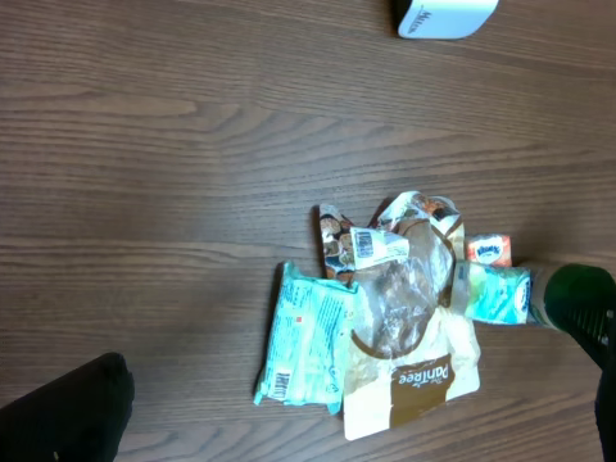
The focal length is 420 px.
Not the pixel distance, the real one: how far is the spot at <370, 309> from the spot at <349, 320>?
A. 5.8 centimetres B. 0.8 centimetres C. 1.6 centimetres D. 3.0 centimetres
D
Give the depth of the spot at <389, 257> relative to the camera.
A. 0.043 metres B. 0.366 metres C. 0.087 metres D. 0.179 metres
B
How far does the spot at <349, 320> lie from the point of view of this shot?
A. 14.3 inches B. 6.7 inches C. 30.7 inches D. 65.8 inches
A
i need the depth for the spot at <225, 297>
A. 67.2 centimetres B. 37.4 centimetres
B
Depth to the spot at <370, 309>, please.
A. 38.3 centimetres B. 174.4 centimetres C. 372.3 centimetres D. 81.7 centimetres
A
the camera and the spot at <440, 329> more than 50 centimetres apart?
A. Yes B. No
B
